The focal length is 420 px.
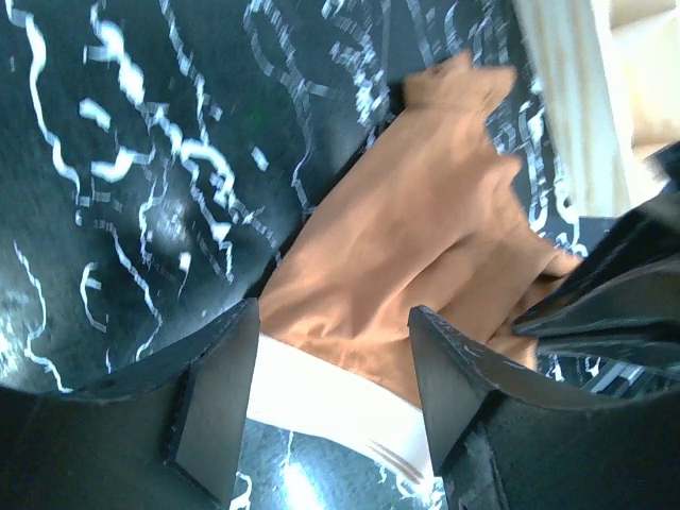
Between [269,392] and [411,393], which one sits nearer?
[269,392]

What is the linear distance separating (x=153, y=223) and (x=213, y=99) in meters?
0.06

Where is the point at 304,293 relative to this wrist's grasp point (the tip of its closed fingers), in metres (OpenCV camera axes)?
(-0.016, -0.002, 0.054)

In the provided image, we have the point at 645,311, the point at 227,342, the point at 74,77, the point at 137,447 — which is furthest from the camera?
the point at 74,77

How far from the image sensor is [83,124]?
0.523 ft

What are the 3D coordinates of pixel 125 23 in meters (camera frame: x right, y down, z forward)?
(-0.086, -0.093, 0.163)

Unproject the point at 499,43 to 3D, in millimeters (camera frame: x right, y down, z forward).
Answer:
(107, -146, 278)

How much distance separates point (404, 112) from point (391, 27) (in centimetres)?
4.7

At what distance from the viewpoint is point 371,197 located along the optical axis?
215 mm

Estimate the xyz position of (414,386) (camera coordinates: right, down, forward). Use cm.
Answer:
(4.0, 7.0, 22.6)

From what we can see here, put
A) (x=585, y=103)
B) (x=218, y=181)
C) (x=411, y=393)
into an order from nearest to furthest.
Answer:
(x=218, y=181)
(x=411, y=393)
(x=585, y=103)

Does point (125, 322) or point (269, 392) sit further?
point (269, 392)

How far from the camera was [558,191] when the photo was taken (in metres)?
0.34

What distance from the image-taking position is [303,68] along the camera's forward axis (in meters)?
0.20

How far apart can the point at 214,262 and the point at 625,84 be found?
0.38 metres

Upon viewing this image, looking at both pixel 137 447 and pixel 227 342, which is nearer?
pixel 137 447

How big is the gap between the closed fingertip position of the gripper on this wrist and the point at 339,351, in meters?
0.07

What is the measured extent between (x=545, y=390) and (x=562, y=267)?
0.16m

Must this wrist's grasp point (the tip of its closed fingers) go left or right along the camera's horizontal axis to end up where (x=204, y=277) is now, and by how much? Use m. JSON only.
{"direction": "left", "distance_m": 0.061}

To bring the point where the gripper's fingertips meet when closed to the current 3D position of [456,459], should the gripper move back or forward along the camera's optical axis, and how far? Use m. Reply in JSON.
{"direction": "back", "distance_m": 0.055}

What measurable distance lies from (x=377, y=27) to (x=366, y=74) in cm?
2.8

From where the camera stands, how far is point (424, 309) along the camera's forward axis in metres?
0.14

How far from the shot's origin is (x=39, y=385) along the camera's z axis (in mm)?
161

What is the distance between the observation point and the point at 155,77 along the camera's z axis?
17.1 cm

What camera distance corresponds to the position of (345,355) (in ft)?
0.70

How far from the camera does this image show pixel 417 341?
5.44 inches

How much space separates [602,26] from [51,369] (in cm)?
35.0
